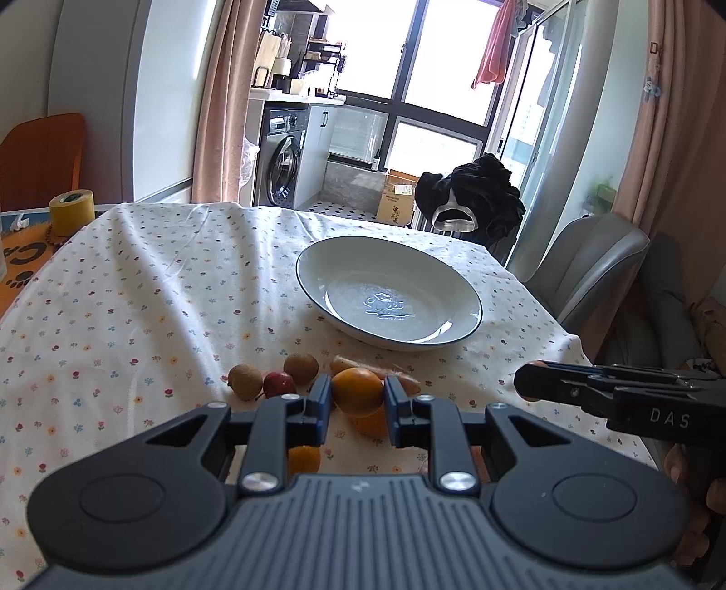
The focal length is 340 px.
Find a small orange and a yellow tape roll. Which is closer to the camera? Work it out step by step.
Small orange: at (356, 388), depth: about 13.6 cm
Yellow tape roll: at (76, 212), depth: about 36.1 cm
Compare the depths: 13.6 < 36.1
Closer to the camera: small orange
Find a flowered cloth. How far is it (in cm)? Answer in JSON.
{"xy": [129, 330], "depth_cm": 25.9}
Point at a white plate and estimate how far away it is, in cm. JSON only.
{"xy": [391, 296], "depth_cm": 40.1}
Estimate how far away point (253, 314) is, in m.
0.319
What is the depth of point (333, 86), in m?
2.375
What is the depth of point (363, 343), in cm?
32.7
